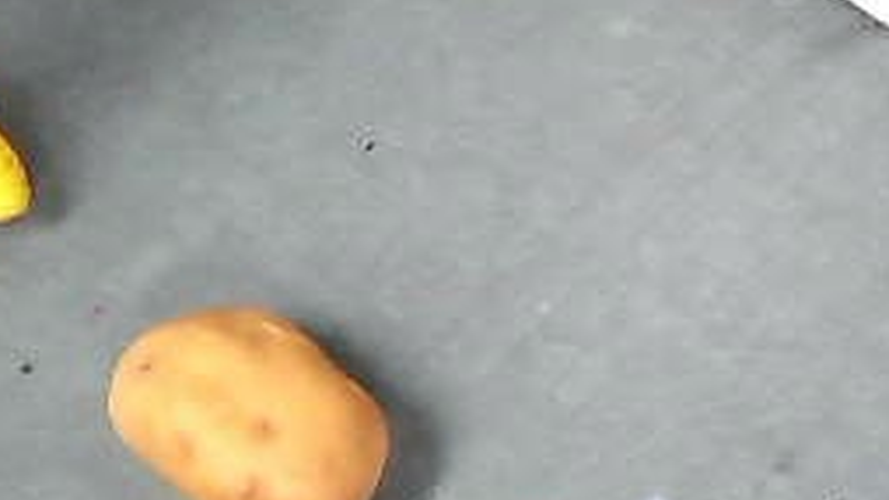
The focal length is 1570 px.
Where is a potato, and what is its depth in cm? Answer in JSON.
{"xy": [232, 403], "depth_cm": 48.0}
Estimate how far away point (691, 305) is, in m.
0.557
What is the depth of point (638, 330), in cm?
55.2
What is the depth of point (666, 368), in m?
0.546
